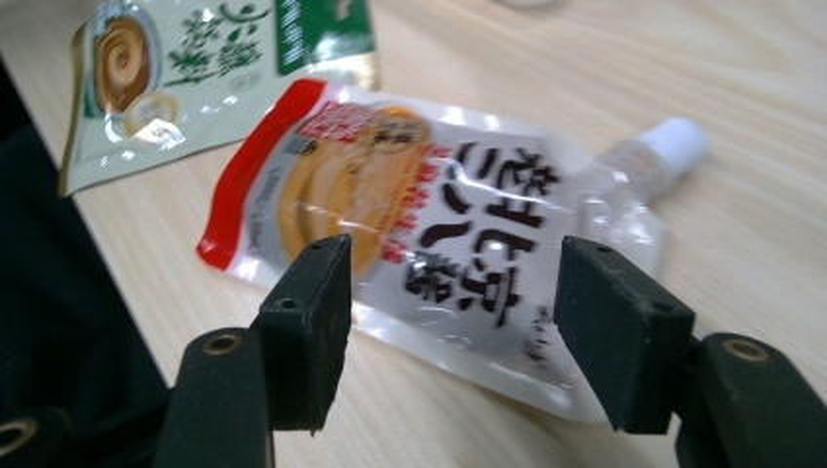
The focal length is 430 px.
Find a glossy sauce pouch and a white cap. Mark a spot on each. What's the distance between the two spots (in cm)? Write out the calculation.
Glossy sauce pouch: pixel (449, 182), depth ≈ 13.9 cm
White cap: pixel (675, 139), depth ≈ 13.1 cm
Offset across the image ≈ 7.1 cm
Depth offset = 13.9 - 13.1 = 0.8 cm
Straight-line distance = sqrt(offset across the image^2 + depth offset^2) = sqrt(7.1^2 + 0.8^2) = 7.1 cm
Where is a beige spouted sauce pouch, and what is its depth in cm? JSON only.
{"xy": [190, 63], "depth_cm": 22.0}
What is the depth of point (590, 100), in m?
0.160
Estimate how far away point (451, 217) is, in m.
0.135
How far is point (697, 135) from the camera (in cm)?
13.3
